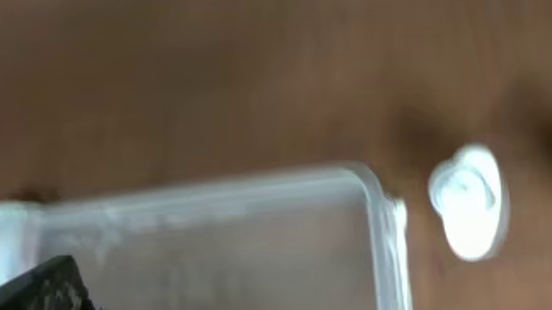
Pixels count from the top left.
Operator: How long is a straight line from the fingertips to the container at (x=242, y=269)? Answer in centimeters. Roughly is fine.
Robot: 39
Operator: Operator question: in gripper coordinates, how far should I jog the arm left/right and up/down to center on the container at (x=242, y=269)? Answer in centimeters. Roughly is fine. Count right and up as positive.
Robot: [-9, -26]
